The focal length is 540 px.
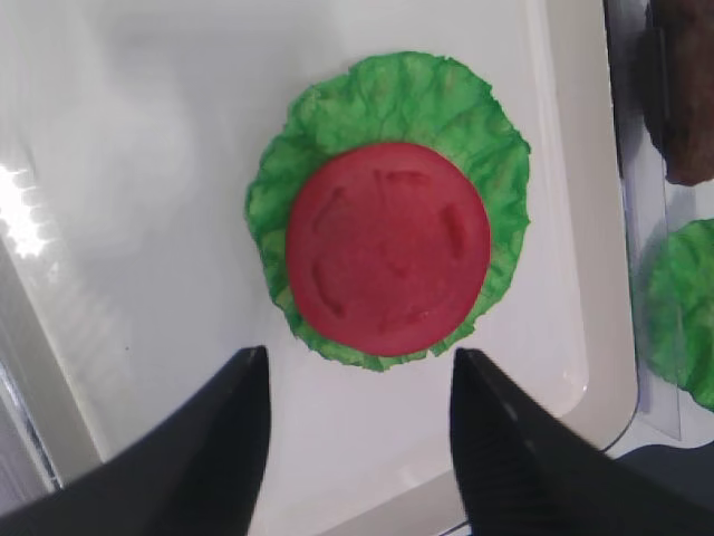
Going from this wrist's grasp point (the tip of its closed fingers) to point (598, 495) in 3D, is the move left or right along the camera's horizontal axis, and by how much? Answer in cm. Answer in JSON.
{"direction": "right", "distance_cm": 2.8}

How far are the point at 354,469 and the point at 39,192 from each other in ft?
0.570

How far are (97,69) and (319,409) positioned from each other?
6.23 inches

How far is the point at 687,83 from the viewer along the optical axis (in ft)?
0.695

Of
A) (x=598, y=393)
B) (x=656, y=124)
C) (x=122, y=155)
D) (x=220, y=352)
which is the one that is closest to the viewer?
(x=122, y=155)

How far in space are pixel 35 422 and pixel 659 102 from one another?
0.918 ft

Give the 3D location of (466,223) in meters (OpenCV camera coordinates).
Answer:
(0.041, -0.007, 0.206)

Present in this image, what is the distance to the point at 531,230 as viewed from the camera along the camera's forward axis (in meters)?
0.259

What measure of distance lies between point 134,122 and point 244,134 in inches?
1.49

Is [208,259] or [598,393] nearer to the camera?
[208,259]

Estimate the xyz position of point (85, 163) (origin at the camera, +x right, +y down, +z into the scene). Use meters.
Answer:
(-0.094, -0.027, 0.189)

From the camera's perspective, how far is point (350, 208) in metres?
0.193

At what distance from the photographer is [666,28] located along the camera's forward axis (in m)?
0.220

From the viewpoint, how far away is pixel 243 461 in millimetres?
97

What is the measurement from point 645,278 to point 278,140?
0.671 feet

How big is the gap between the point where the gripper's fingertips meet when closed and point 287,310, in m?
0.088

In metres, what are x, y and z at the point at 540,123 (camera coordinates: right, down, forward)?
(0.083, -0.054, 0.249)

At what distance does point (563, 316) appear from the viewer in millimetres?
273

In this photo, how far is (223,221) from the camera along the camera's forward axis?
0.209m

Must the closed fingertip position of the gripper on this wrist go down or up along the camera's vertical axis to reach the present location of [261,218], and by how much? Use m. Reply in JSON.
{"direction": "up", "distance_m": 0.037}

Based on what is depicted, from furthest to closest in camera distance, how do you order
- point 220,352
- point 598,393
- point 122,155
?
1. point 598,393
2. point 220,352
3. point 122,155

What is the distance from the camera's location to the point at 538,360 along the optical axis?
0.274 meters

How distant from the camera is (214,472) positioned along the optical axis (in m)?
0.080

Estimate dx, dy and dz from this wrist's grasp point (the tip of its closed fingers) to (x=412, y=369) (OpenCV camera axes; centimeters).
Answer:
(2.4, 3.0, 13.0)

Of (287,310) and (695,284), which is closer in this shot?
(287,310)

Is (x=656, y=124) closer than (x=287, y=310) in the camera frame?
No

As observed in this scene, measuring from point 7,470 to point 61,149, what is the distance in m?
0.119
